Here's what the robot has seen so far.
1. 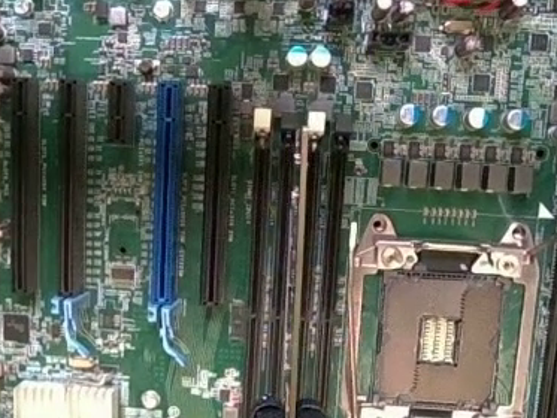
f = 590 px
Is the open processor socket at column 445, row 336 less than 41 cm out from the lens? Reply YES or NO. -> YES
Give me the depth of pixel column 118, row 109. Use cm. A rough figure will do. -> Pixel column 118, row 109 sits about 23 cm away.
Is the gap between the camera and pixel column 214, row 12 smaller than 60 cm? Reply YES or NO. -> YES
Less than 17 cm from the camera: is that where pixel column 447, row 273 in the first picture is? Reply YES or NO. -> NO
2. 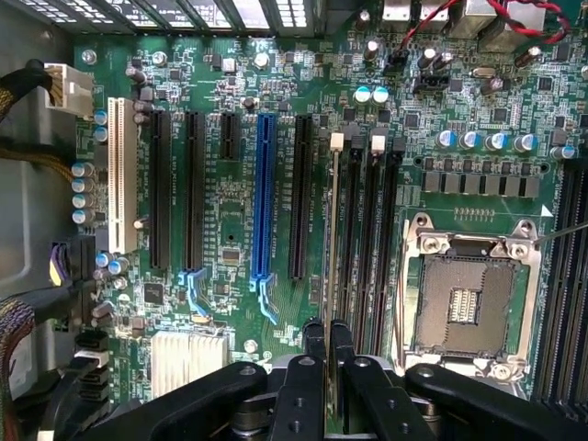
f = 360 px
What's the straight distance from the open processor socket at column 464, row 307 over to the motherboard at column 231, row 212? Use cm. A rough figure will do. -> 14 cm
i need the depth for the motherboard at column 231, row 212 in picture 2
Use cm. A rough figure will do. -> 21 cm, roughly.
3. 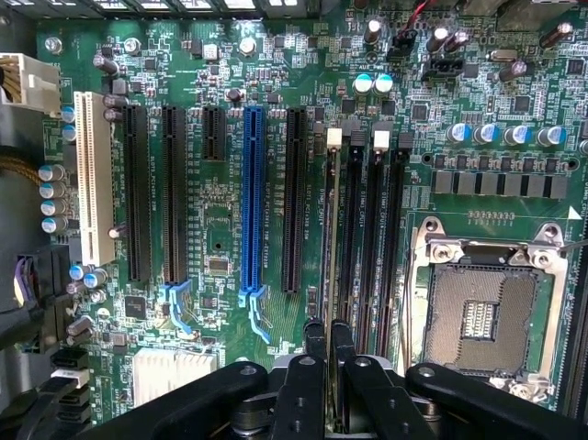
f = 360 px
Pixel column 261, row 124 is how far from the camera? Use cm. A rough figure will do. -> About 17 cm.
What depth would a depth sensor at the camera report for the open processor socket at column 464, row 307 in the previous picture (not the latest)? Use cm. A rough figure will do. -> That's 20 cm.
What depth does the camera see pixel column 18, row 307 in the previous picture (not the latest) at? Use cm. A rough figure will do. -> I'd estimate 15 cm.
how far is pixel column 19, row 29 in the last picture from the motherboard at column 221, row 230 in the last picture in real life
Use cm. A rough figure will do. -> Estimated: 14 cm.
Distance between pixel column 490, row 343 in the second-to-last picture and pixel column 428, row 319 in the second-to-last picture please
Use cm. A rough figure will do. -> It comes to 4 cm.
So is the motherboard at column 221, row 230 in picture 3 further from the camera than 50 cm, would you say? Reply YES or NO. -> NO
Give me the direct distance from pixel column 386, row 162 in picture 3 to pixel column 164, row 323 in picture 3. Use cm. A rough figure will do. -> The distance is about 15 cm.
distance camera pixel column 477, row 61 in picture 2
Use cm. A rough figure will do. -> The depth is 19 cm.
